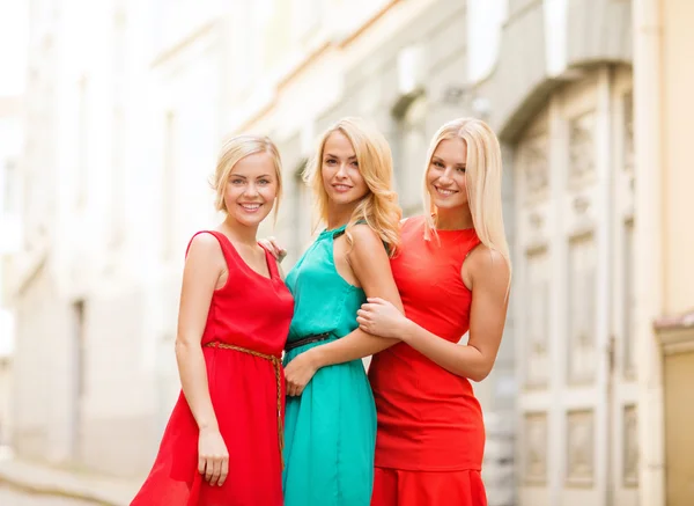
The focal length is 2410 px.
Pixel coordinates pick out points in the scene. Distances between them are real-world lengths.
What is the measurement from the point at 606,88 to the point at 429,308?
771 cm

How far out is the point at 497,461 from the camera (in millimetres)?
17231

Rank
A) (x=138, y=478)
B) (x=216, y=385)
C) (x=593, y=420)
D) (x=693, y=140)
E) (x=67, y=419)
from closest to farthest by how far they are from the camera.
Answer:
(x=216, y=385) < (x=693, y=140) < (x=593, y=420) < (x=138, y=478) < (x=67, y=419)

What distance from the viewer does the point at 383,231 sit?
771cm

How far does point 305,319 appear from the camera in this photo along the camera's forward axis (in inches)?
303

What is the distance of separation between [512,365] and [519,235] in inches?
37.5

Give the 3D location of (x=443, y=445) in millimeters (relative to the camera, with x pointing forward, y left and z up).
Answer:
(7555, -303, -601)

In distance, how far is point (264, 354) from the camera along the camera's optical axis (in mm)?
7541

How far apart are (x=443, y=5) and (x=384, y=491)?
38.2 ft

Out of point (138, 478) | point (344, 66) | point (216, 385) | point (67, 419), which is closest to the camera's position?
point (216, 385)

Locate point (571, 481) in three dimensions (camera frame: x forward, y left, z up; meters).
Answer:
(15.65, -1.46, -1.48)

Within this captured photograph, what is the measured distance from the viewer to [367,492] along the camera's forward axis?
7.48m

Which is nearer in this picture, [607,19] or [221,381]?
[221,381]

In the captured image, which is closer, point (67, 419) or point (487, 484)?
point (487, 484)

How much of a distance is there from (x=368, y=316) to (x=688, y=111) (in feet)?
19.0

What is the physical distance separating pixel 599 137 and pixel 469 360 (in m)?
7.91

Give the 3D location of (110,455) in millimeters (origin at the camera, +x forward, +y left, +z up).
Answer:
(37647, 3692, -3159)

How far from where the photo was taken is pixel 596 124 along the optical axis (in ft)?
50.7

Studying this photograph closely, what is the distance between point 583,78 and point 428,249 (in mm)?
8097

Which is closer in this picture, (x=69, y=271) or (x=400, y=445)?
(x=400, y=445)

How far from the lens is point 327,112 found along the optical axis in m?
24.5

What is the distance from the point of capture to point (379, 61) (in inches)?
849

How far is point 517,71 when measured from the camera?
16785 mm
